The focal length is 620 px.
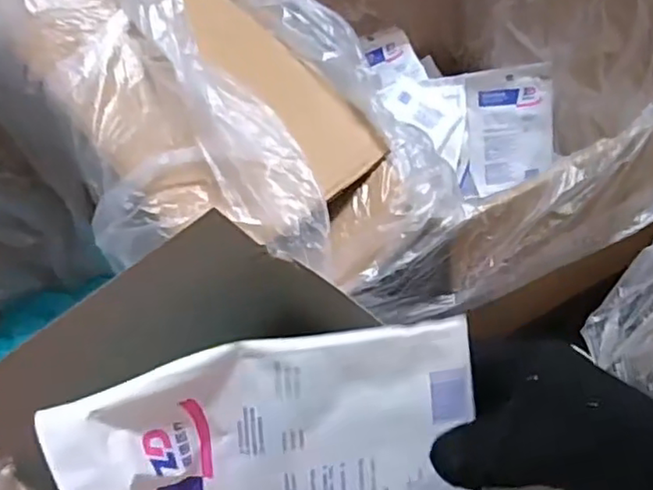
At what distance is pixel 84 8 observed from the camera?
68.1 cm

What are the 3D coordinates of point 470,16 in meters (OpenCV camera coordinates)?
(0.243, -0.380, 1.037)

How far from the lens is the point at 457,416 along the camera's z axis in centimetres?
27.6

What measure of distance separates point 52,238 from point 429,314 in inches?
24.75

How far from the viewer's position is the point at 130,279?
35.1cm

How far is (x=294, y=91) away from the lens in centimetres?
60.0

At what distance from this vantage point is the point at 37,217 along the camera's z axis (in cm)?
91.9

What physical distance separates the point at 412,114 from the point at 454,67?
0.218m

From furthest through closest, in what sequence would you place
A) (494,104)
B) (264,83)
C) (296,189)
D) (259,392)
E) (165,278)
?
(494,104), (264,83), (296,189), (165,278), (259,392)

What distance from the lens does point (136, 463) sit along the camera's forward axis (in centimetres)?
24.2

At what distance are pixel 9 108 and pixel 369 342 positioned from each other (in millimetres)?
635

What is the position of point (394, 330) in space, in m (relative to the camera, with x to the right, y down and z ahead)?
(0.031, 0.039, 0.275)

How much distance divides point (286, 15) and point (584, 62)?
1.328ft

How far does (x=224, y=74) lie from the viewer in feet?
1.948

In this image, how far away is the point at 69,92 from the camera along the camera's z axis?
646 millimetres

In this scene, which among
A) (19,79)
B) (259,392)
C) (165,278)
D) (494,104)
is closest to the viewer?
(259,392)

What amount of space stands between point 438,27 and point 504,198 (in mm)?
619

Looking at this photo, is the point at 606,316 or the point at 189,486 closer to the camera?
the point at 189,486

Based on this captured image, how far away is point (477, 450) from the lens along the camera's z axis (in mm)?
240

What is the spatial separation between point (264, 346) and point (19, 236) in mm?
785

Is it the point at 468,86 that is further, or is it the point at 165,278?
the point at 468,86

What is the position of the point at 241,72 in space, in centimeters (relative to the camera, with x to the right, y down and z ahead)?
(-7.7, -16.1, 61.2)
